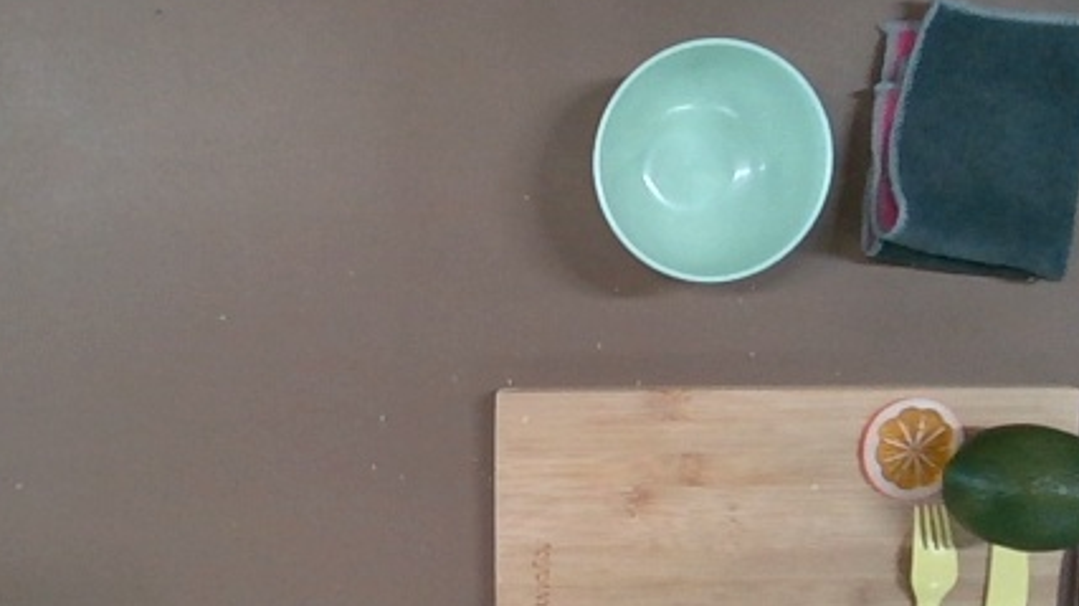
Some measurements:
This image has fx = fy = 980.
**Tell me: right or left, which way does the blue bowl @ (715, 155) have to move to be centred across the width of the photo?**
Left.

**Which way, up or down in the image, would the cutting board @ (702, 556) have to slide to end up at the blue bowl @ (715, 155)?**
Up.

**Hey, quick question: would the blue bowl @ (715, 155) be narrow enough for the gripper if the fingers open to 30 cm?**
Yep.

